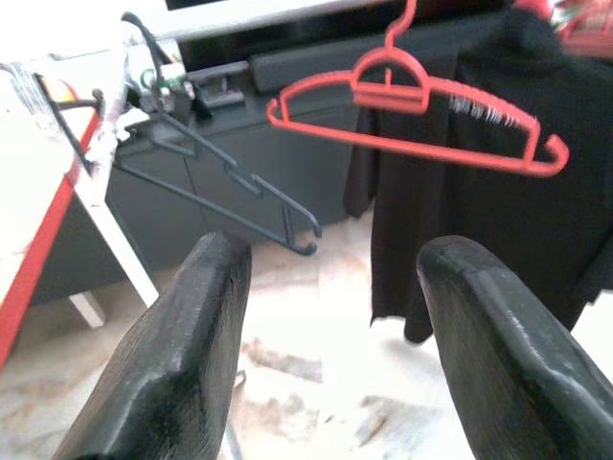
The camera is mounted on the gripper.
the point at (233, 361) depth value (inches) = 3
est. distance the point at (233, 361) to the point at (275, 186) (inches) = 35
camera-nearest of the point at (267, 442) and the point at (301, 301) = point at (267, 442)
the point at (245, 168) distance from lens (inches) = 36
